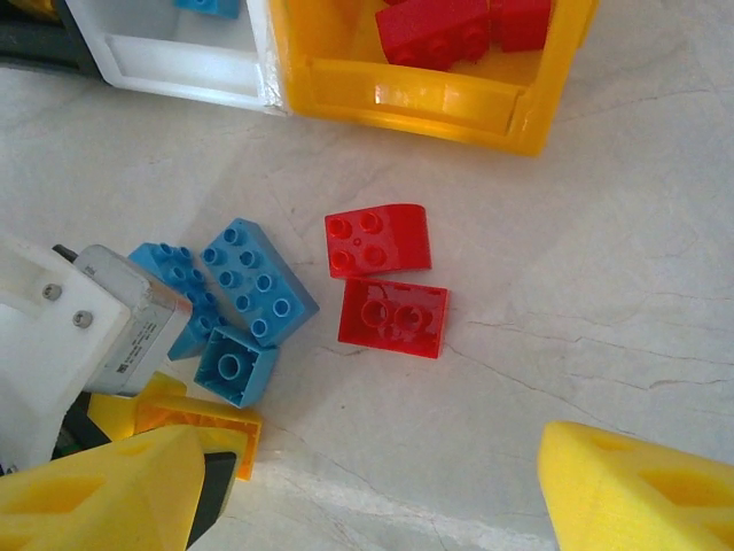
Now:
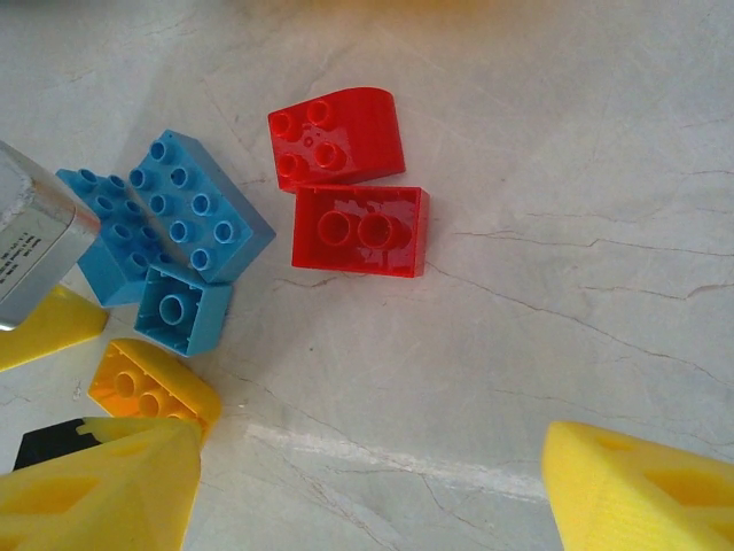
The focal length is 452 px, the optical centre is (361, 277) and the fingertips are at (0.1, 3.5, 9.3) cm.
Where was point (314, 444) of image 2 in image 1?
[340, 489]
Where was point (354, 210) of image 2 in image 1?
[392, 300]
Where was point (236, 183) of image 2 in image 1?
[289, 263]
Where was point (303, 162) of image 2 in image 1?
[352, 258]
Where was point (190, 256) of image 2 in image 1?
[251, 324]
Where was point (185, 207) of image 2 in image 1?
[248, 282]
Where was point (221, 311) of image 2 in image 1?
[268, 369]
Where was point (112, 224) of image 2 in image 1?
[183, 290]
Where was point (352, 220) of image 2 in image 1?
[389, 308]
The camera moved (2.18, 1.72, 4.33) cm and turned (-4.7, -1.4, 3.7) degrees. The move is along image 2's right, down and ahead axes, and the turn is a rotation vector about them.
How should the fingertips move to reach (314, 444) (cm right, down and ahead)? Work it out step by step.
Match in image 1: (340, 489)
Lens distortion: small
Corrected for the turn = (340, 489) rotated by (4.7, 1.4, -3.7) degrees = (364, 446)
Shift in x = 364 - 314 = 50 px
Pixels from centre = 364 - 361 = 3 px
Depth = (focal length × move right - pixels from centre × move ahead) / shift = (452 × 2.18 - 3 × 4.33) / 50 = (985.36 - 12.99) / 50 = 972.37 / 50 = 19.4 cm
Right of the camera = (x - centre x) × depth / focal length = (314 - 361) × 19.4 / 452 = -2.0 cm
Down from the camera = (y - centre y) × depth / focal length = (444 - 277) × 19.4 / 452 = 7.2 cm
Offset = (right, down, depth) - fingertips = (-2.0, 7.2, 19.4) - (0.1, 3.5, 9.3) = (-2.1, 3.7, 10.1) cm
Between the fingers? no
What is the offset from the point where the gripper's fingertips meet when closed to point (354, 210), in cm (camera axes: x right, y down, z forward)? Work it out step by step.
Match in image 1: (392, 300)
Lens distortion: small
Corrected for the turn = (392, 300) rotated by (4.7, 1.4, -3.7) degrees = (403, 261)
Shift in y = 261 - 210 = 51 px
Pixels from centre = 261 - 277 = -16 px
Depth = (focal length × move down - pixels from centre × move ahead) / shift = (452 × 1.72 - (-16) × 4.33) / 51 = (777.44 - (-69.28)) / 51 = 846.72 / 51 = 16.6 cm
Right of the camera = (x - centre x) × depth / focal length = (354 - 361) × 16.6 / 452 = -0.3 cm
Down from the camera = (y - centre y) × depth / focal length = (210 - 277) × 16.6 / 452 = -2.5 cm
Offset = (right, down, depth) - fingertips = (-0.3, -2.5, 16.6) - (0.1, 3.5, 9.3) = (-0.4, -6.0, 7.3) cm
Between the fingers? no
